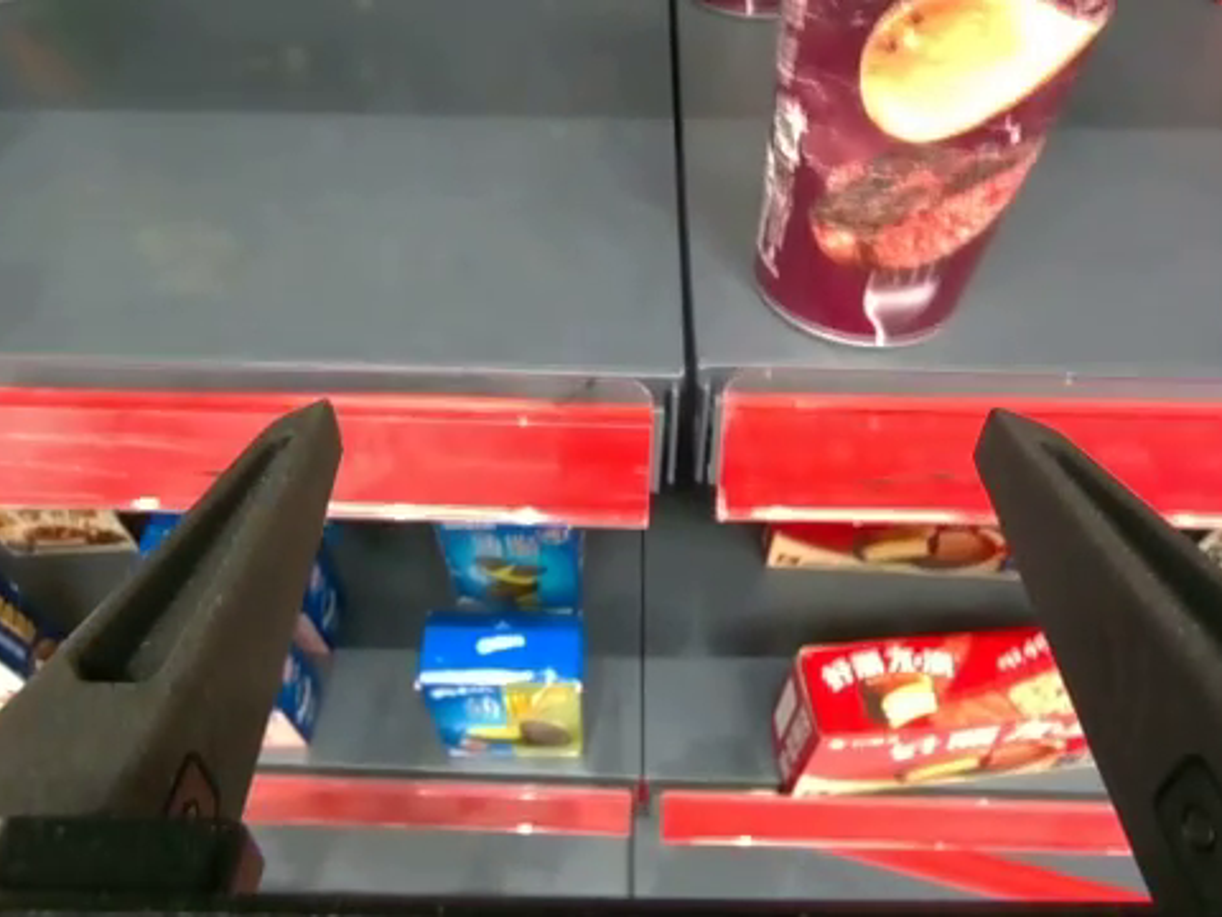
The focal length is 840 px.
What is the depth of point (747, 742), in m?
0.587
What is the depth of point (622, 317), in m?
0.266
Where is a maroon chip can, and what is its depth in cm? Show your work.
Location: (915, 154)
Edges: (766, 150), (1027, 177)
Size in pixels = √((1027 - 766)² + (177 - 150)²) = 262 px
Actual size ≈ 6.7 cm
Distance = focal length × actual size / size in pixels = 840 × 6.7 / 262 = 21.5 cm
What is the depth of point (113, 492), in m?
0.261
